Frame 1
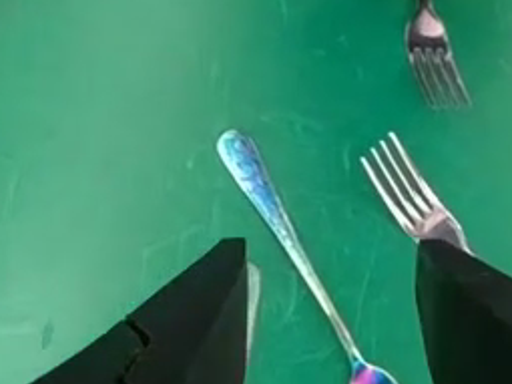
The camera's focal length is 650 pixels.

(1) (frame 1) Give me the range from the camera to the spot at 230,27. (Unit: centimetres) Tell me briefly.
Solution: Roughly 33.8 cm.
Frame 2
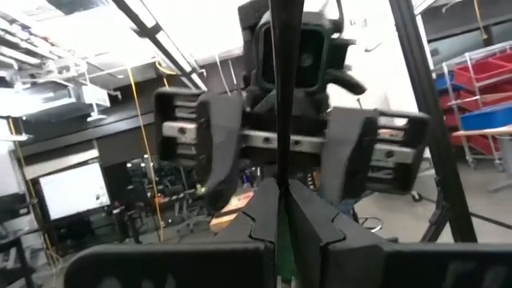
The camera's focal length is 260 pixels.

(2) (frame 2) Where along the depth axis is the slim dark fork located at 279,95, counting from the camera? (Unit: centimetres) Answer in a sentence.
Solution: I'd estimate 8.4 cm.
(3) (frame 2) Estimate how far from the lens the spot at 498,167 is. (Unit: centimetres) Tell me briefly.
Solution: Roughly 349.8 cm.
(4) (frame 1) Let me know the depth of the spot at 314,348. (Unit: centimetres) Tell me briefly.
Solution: About 29.5 cm.
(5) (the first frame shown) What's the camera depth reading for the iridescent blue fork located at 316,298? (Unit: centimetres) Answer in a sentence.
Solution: The camera is 30.1 cm from the iridescent blue fork located at 316,298.
